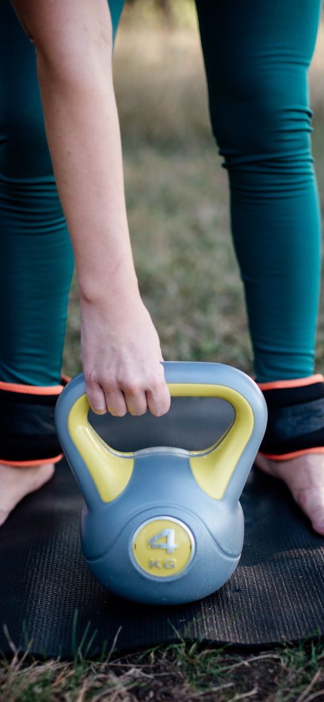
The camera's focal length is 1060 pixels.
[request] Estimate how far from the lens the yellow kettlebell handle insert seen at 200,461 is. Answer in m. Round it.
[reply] 1.04
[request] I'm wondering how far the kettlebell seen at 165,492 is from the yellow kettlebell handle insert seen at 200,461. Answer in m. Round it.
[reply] 0.05
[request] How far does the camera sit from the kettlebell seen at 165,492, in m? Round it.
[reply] 1.01
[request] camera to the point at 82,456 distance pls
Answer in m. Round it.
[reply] 1.03
